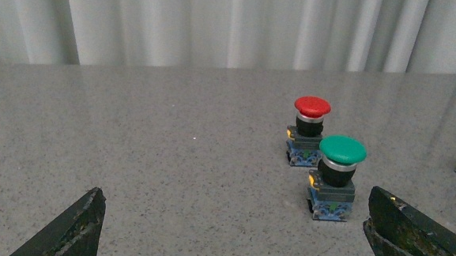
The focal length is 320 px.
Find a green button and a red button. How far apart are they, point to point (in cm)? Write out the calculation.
Green button: at (344, 149), depth ~ 25.6 cm
Red button: at (314, 107), depth ~ 33.7 cm
Offset across the image ~ 3.9 cm
Depth offset = 33.7 - 25.6 = 8.1 cm
Straight-line distance = sqrt(offset across the image**2 + depth offset**2) = sqrt(3.9**2 + 8.1**2) = 9.0 cm
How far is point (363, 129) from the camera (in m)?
0.444
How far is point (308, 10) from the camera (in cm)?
60.6
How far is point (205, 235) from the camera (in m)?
0.275
